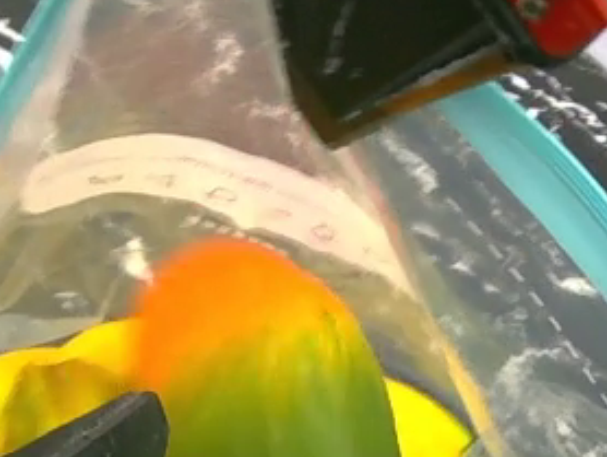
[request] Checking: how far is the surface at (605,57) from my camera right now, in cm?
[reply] 63.5
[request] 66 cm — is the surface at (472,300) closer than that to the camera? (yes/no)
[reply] Yes
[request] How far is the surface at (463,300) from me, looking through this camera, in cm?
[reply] 44.3
